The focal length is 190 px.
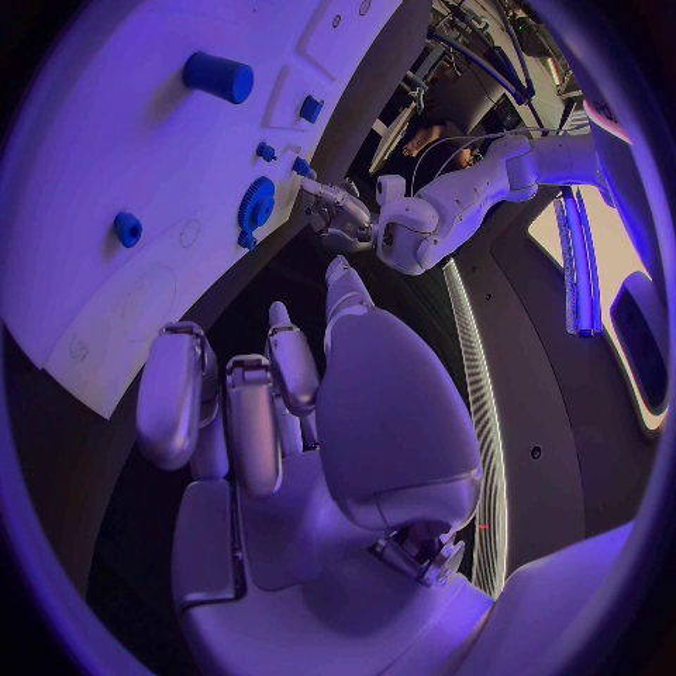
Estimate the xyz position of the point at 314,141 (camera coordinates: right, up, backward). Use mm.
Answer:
(-29, 253, -245)

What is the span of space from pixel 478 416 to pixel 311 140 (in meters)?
1.653

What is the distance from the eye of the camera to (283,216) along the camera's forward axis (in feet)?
1.110

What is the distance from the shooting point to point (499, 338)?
53.72 inches

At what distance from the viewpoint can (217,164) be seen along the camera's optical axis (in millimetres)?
114

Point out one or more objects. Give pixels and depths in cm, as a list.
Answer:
- gear (257, 206): 19.7 cm

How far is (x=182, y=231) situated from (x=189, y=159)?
2.10 inches

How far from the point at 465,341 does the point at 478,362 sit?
0.285 m

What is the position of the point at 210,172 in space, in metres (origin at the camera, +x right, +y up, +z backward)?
(-0.098, 0.107, -0.113)

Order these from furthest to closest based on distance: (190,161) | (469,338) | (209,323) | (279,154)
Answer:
(469,338)
(209,323)
(279,154)
(190,161)

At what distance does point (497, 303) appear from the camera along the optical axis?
1.524 meters

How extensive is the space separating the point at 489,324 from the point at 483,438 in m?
0.969

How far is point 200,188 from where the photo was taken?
113mm

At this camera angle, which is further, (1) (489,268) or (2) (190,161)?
(1) (489,268)

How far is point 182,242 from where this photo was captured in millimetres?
129

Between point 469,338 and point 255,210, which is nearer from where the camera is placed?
point 255,210

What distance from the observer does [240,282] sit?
13.36 inches

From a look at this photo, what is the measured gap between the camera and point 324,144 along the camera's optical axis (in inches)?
11.41
